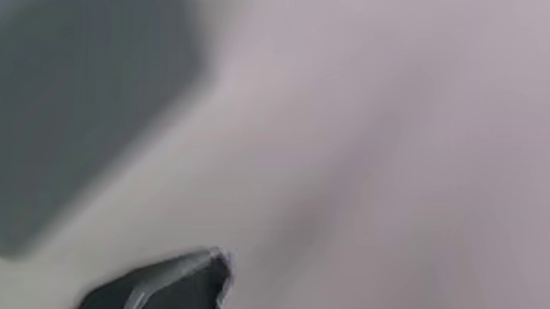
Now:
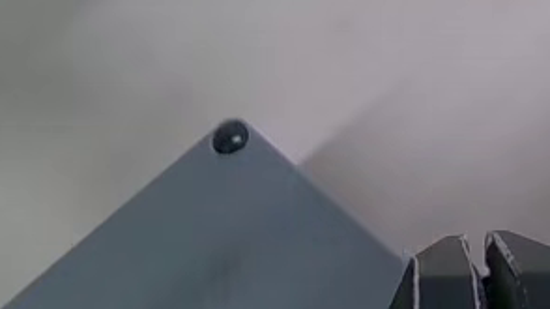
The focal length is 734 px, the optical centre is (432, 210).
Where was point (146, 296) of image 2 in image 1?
out of view
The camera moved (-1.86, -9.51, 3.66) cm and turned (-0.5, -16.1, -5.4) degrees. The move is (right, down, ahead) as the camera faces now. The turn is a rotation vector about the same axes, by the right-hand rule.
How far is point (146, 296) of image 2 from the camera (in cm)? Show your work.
Match in image 1: out of view, so can't triangulate
Depth: about 13.2 cm
